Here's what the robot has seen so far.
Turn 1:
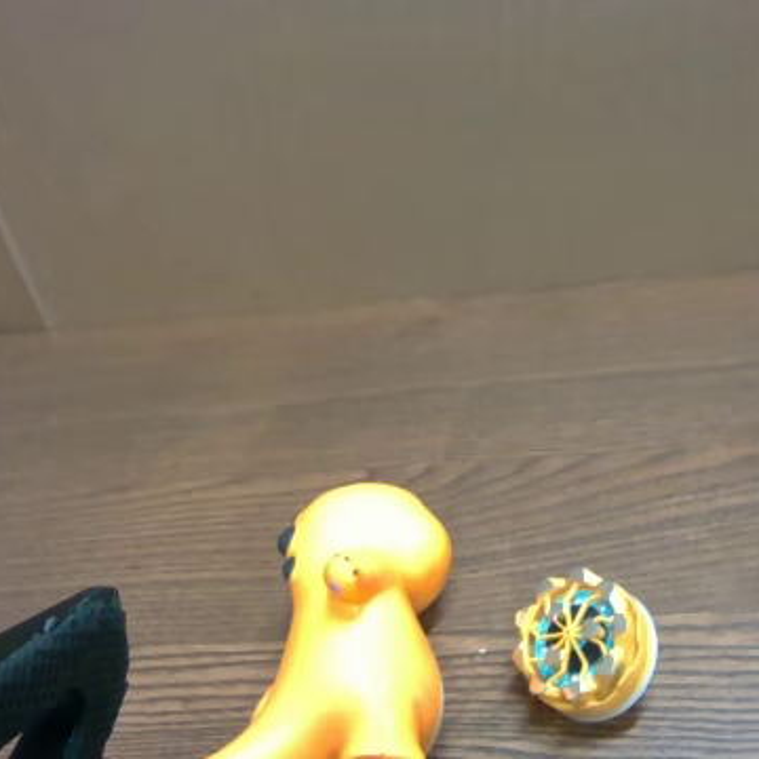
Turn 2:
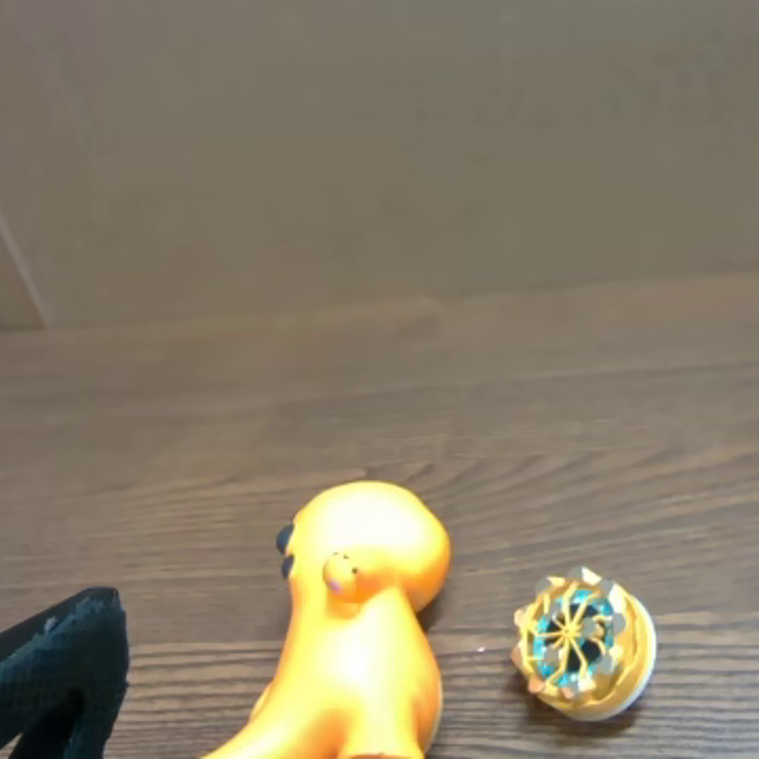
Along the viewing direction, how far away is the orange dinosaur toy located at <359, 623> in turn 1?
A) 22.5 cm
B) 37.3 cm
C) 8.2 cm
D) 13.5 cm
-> A
